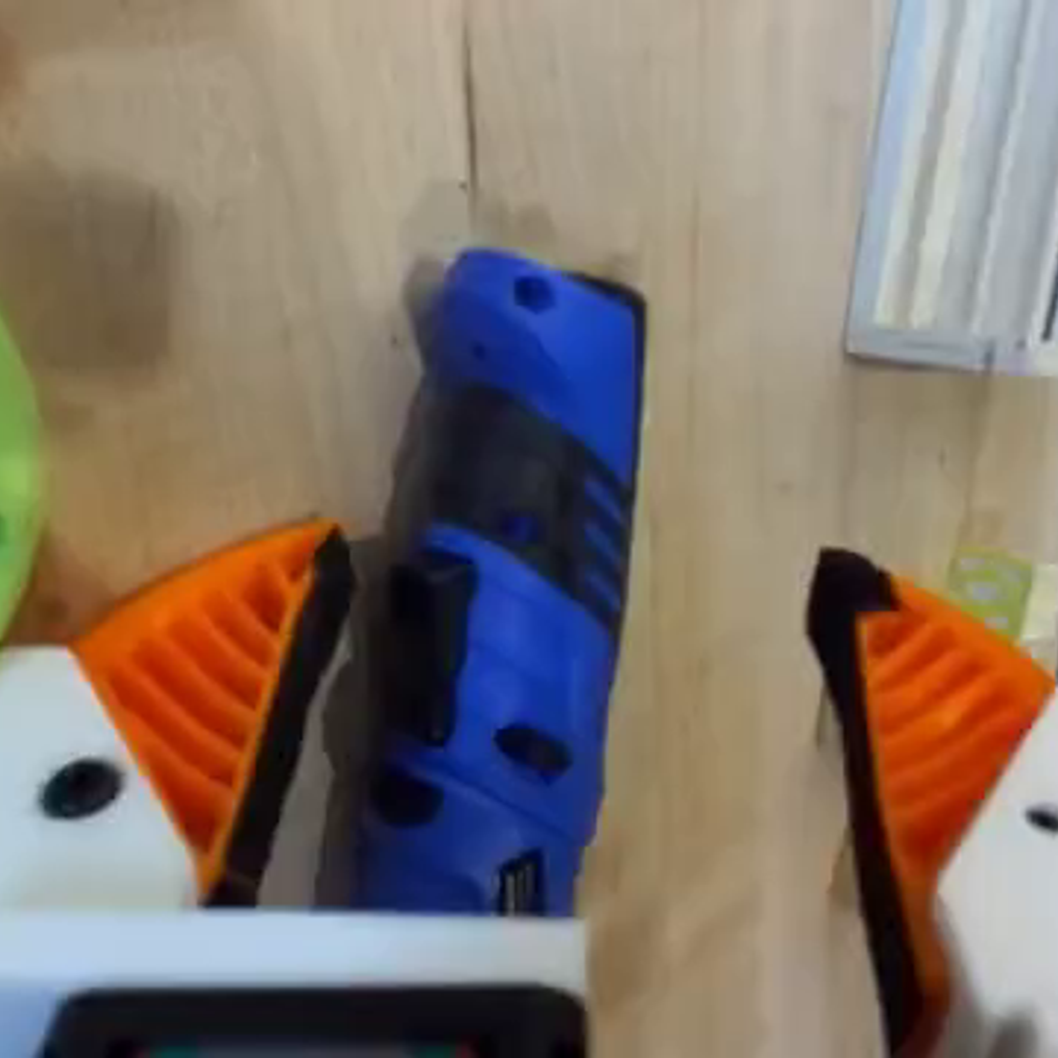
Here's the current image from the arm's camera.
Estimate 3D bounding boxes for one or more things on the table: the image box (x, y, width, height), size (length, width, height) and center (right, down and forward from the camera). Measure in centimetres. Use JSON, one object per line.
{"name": "blue cordless screwdriver", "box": [356, 250, 291, 667], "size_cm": [10.9, 3.7, 6.2], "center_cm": [-0.6, 0.7, 19.0]}

